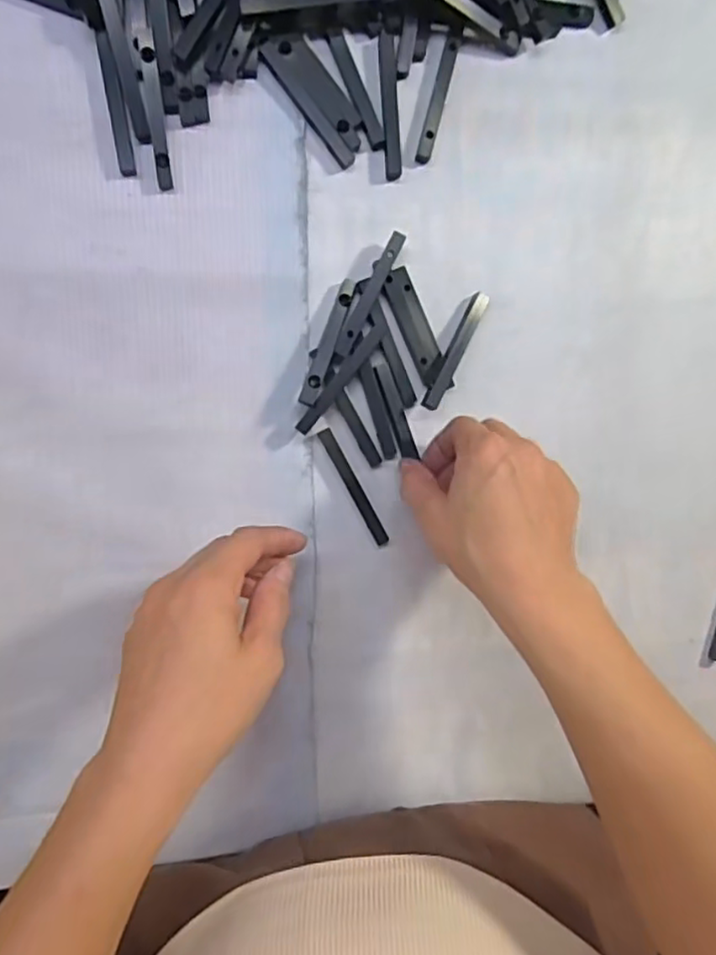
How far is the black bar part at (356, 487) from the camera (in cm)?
39.1
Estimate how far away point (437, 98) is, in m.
0.37
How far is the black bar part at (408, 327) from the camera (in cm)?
38.4
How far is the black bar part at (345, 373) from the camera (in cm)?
38.0
